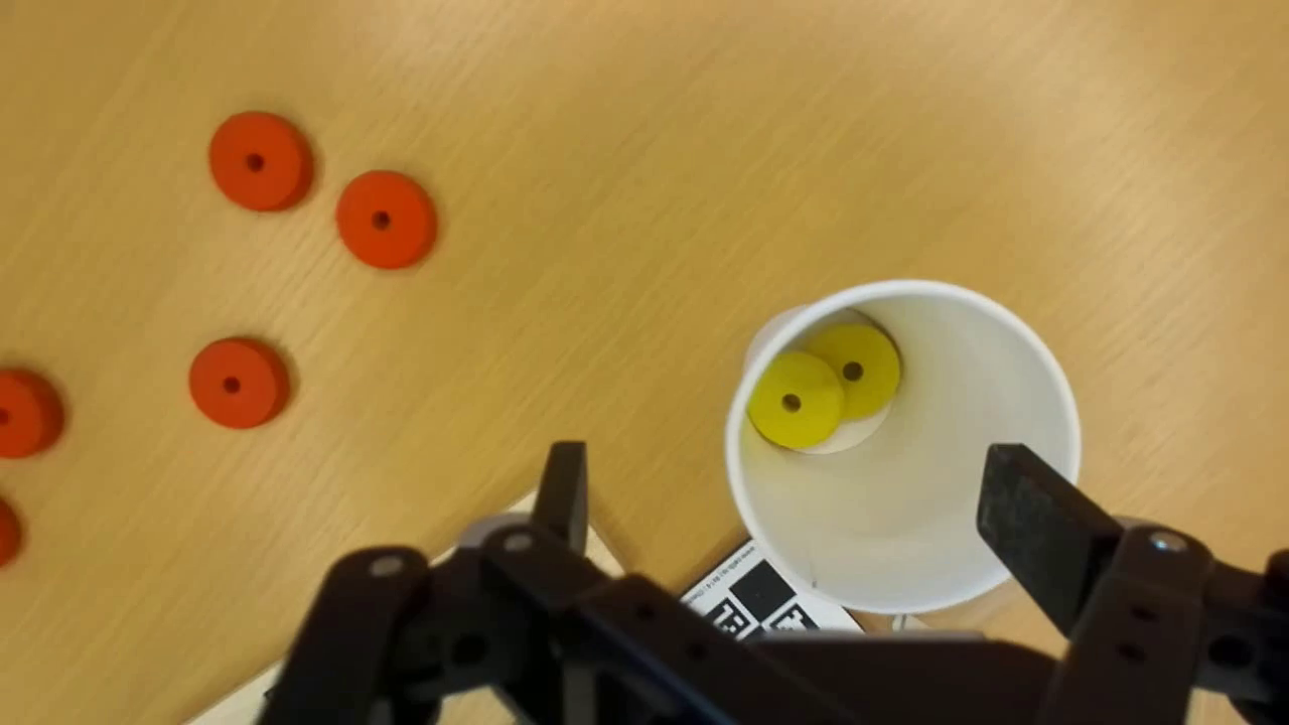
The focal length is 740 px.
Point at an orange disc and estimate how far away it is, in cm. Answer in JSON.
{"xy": [387, 220], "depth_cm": 28.6}
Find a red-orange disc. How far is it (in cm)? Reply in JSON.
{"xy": [239, 381], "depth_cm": 29.6}
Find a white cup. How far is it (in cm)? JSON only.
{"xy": [857, 512], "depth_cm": 24.6}
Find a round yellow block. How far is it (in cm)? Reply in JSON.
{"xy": [794, 406], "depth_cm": 27.9}
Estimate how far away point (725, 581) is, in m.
0.303
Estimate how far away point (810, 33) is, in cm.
27.4
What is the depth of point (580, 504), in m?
0.134
